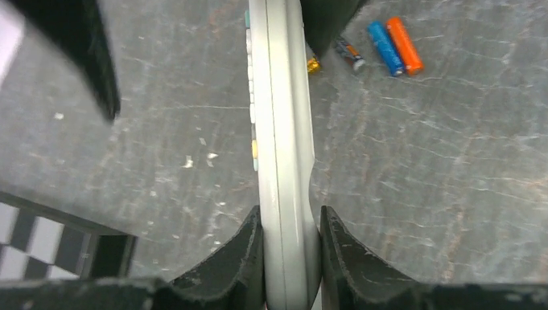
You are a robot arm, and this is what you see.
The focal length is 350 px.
Which is further into the scene, the point at (438, 90) or the point at (6, 301)?

The point at (438, 90).

Given the point at (82, 240) and the point at (306, 290), return the one closer to the camera.

The point at (306, 290).

Q: distance between the point at (438, 90) and the point at (6, 301)?

24 centimeters.

in the picture how much farther away the point at (361, 81) is than the point at (480, 124)

4 centimeters.

For this image, determine the depth of the point at (259, 65).

13 centimeters.

Could you work out the distance between the point at (306, 290) and the point at (361, 81)?

18 centimeters.

